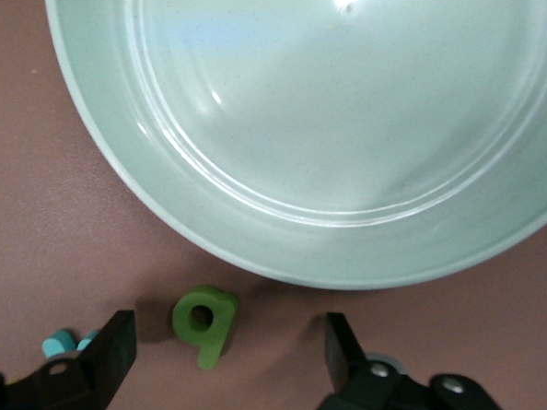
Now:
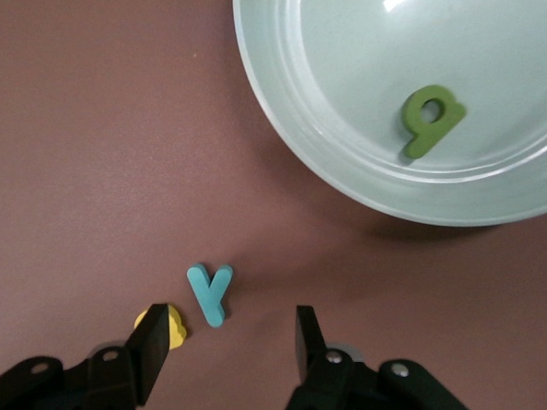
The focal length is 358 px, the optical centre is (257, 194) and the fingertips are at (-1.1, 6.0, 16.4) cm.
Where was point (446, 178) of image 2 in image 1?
[352, 220]
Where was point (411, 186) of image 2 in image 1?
[308, 233]
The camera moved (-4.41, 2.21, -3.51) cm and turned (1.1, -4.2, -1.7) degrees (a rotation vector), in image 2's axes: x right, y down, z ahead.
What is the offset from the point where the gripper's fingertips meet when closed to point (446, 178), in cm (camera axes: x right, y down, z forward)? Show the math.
In image 1: (352, 220)
Lens distortion: small
Corrected for the turn = (352, 220) rotated by (-1.1, 4.2, 1.7) degrees = (380, 231)
Parallax in x = 380 - 446 = -66 px
Pixels from centre = 380 - 257 = 123 px
Depth = (focal length * move right - pixels from centre * move ahead) / parallax = (358 * (-4.41) - 123 * (-3.51)) / (-66) = (-1578.78 - (-431.73)) / (-66) = -1147.05 / (-66) = 17.4 cm
Right of the camera = (x - centre x) * depth / focal length = (446 - 257) * 17.4 / 358 = 9.2 cm
Down from the camera = (y - centre y) * depth / focal length = (178 - 194) * 17.4 / 358 = -0.8 cm
From the fingertips = (right, down, depth) - fingertips = (9.2, -0.8, 17.4) - (-1.1, 6.0, 16.4) = (10.3, -6.8, 1.0) cm
If I closed now, would that point be between the fingertips? no
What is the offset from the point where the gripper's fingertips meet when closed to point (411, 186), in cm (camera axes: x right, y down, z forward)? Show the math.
In image 1: (308, 233)
Lens distortion: small
Corrected for the turn = (308, 233) rotated by (-1.1, 4.2, 1.7) degrees = (334, 242)
Parallax in x = 334 - 411 = -77 px
Pixels from centre = 334 - 257 = 77 px
Depth = (focal length * move right - pixels from centre * move ahead) / parallax = (358 * (-4.41) - 77 * (-3.51)) / (-77) = (-1578.78 - (-270.27)) / (-77) = -1308.51 / (-77) = 17.0 cm
Right of the camera = (x - centre x) * depth / focal length = (411 - 257) * 17.0 / 358 = 7.3 cm
Down from the camera = (y - centre y) * depth / focal length = (186 - 194) * 17.0 / 358 = -0.4 cm
From the fingertips = (right, down, depth) - fingertips = (7.3, -0.4, 17.0) - (-1.1, 6.0, 16.4) = (8.4, -6.4, 0.6) cm
If I closed now, would that point be between the fingertips? no
